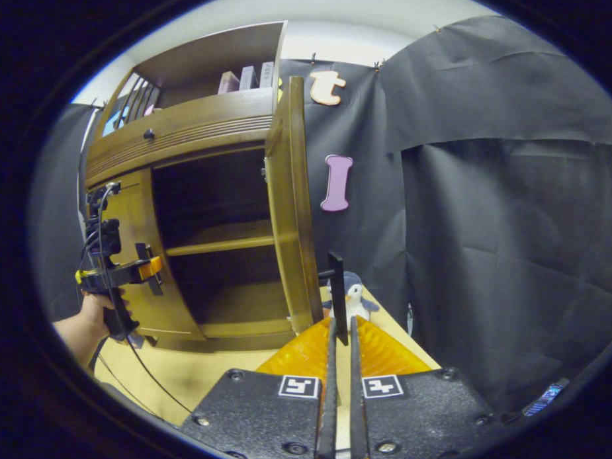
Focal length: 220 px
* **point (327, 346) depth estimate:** 9.9cm
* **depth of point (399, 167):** 98.7cm
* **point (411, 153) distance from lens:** 82.5cm
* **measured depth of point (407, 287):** 107.8cm
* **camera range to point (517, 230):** 35.3cm
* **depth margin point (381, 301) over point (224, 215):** 51.0cm
